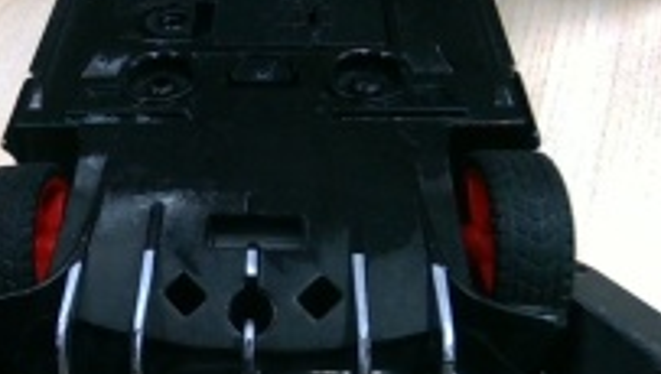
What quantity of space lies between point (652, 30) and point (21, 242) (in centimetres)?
13.4

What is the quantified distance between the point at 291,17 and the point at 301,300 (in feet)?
0.134

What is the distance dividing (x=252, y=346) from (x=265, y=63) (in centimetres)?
3.7

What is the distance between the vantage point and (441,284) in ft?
0.230

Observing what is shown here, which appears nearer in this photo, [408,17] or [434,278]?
[434,278]

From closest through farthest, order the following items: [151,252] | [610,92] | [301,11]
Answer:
[151,252] < [301,11] < [610,92]

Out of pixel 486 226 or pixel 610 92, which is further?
pixel 610 92

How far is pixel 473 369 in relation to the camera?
0.240 feet

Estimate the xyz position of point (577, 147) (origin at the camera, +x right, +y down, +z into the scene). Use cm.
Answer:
(4.4, -0.7, 14.0)

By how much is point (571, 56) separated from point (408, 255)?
0.096 metres

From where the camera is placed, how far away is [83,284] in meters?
0.067

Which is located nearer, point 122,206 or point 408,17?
point 122,206

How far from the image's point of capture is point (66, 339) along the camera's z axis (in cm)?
6.5

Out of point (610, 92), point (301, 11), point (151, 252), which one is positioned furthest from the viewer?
point (610, 92)

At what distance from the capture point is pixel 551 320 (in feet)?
0.246

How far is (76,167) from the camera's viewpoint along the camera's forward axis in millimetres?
75

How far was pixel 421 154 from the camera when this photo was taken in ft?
0.264

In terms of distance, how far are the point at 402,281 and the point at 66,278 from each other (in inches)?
1.30

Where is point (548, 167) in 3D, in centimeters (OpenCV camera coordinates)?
(2.2, -0.2, 8.1)

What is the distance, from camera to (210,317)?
0.066 m

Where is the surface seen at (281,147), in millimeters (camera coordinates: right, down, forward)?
(-6, -4, 79)

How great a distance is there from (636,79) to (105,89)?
108 millimetres

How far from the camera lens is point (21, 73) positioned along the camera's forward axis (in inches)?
5.70
